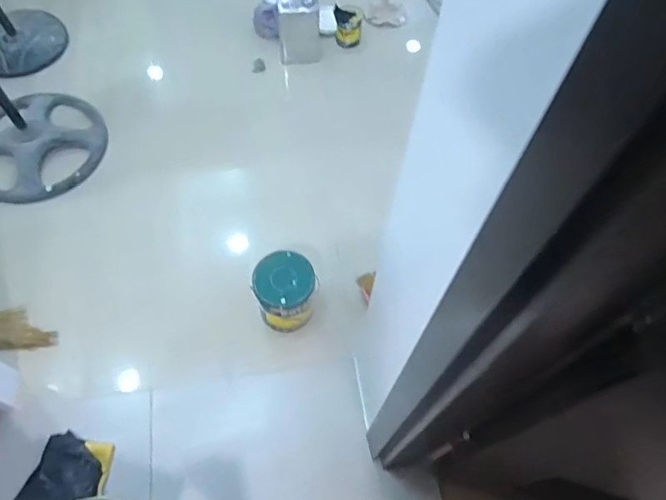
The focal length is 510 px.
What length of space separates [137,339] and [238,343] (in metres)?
0.30

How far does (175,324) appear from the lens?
1.55 metres

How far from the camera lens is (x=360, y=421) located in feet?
4.63

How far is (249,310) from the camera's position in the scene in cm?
158.0

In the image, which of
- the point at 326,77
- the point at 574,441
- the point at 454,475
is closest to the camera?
the point at 574,441

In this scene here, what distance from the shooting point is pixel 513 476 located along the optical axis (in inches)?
49.27

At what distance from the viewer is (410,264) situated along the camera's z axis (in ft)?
2.76

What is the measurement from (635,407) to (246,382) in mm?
952

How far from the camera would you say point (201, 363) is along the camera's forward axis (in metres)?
1.48

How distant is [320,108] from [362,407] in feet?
4.94

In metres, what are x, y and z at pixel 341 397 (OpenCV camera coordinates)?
(0.025, 0.412, 1.435)

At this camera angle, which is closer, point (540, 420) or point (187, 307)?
point (540, 420)

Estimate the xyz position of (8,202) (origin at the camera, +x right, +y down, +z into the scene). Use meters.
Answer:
(-1.037, -0.150, 1.635)

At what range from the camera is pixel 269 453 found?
1363mm

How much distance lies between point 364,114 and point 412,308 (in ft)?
5.52

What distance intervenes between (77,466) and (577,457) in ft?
3.97

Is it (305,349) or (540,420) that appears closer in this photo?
(540,420)

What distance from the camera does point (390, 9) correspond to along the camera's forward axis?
7.011 feet

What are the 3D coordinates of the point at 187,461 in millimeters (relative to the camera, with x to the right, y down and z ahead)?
(-372, 540, 1309)

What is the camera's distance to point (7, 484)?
127.0 centimetres

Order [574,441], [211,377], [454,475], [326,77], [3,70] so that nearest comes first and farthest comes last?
[574,441]
[454,475]
[211,377]
[3,70]
[326,77]

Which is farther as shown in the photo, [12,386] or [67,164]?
[67,164]

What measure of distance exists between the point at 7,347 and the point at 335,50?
165.4 cm
